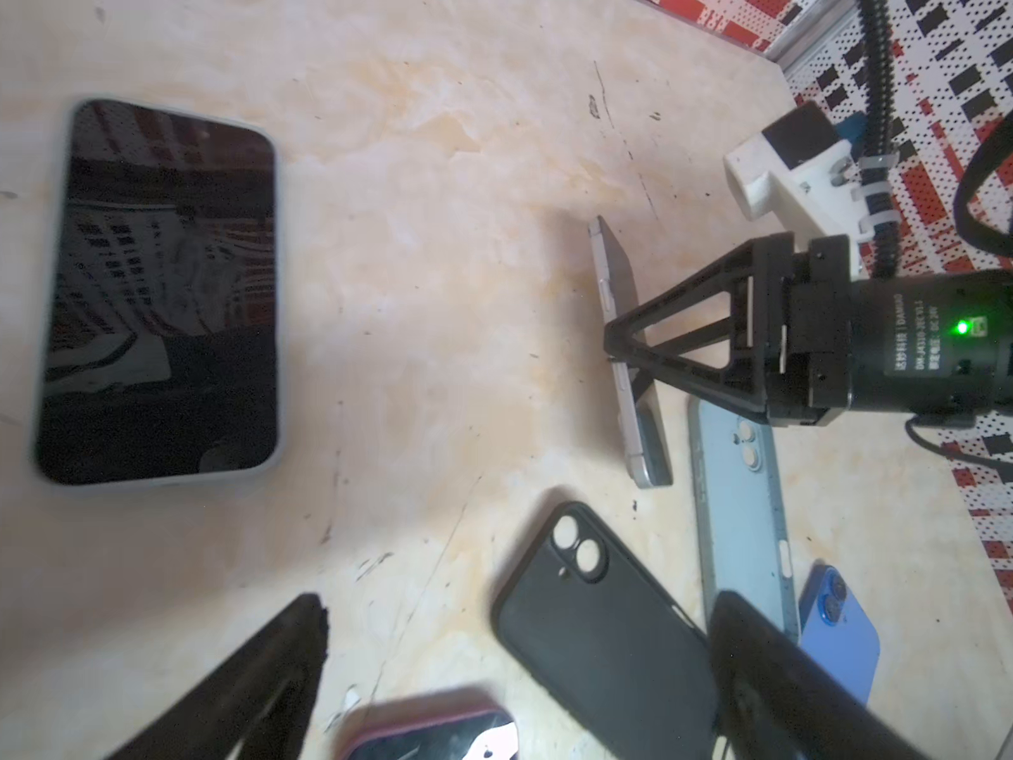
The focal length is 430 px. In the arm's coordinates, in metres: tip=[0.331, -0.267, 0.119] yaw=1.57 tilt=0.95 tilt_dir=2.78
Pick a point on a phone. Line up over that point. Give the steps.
Phone: at (642, 429)
Where the gripper would land: (402, 598)
Error right in the picture: about 0.108 m
Error up in the picture: about 0.073 m
Picture right, in the arm's axes = (cos(yaw), sin(yaw)) = (cos(1.57), sin(1.57)) = (0.001, 1.000)
Picture up, in the arm's axes = (-sin(yaw), cos(yaw)) = (-1.000, 0.001)
Move = error right * picture right + error up * picture up = 0.108 * (0.001, 1.000) + 0.073 * (-1.000, 0.001) = (-0.073, 0.108) m
Target = tip + move = (0.331, -0.267) + (-0.073, 0.108) = (0.258, -0.159) m
Length of the move = sqrt((-0.073)^2 + 0.108^2) = 0.130 m
Lined up before the move (within 0.02 m)? 0.130 >= 0.02, so no
